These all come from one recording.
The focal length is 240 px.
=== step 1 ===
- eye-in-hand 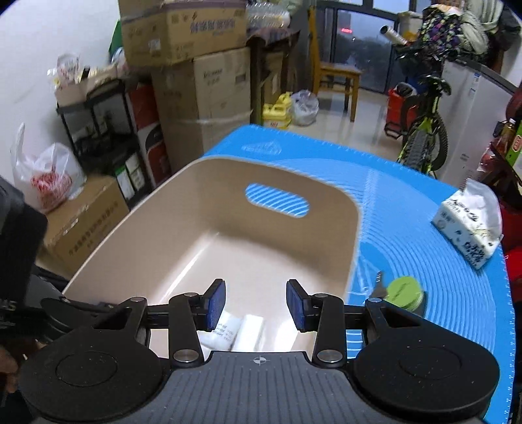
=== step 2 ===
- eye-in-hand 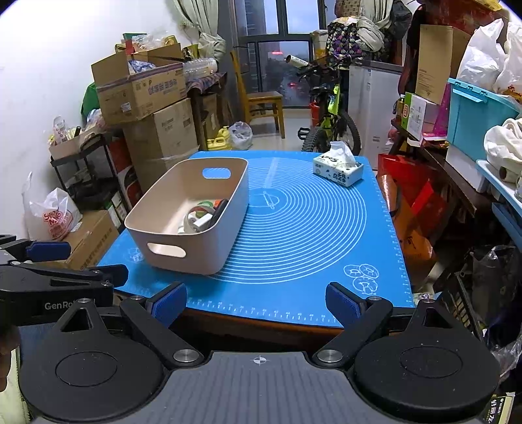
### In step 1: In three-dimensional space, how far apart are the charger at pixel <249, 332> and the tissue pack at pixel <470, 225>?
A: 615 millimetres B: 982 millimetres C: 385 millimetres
C: 385 millimetres

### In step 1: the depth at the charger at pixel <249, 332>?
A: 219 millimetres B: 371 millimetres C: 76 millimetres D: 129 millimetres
A: 219 millimetres

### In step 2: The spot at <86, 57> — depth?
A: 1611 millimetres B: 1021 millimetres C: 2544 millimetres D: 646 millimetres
B: 1021 millimetres

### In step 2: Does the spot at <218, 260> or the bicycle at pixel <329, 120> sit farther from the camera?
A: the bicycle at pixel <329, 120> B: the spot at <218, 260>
A: the bicycle at pixel <329, 120>

